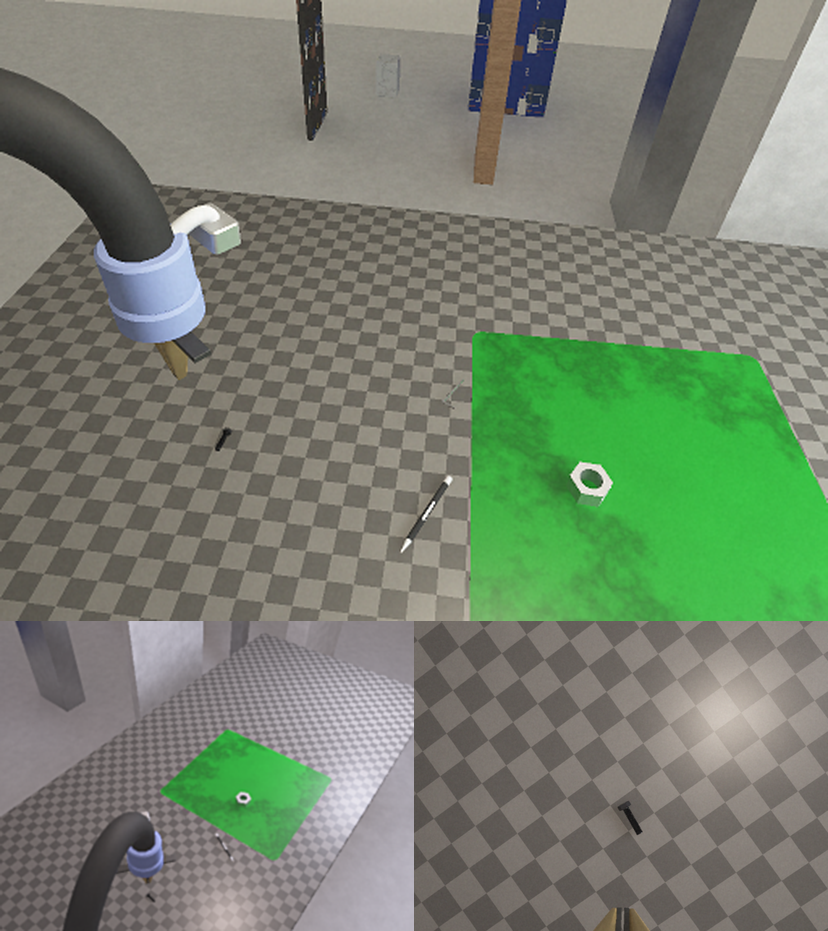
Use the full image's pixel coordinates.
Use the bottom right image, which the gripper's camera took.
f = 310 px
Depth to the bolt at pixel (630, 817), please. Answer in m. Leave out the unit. 0.249
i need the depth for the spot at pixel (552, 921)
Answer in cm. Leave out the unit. 26.1
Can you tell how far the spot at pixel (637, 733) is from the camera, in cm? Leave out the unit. 25.4
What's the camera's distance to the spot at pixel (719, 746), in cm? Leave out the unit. 25.1
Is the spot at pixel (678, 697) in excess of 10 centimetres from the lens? Yes
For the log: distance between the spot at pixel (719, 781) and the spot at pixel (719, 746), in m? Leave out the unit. 0.028
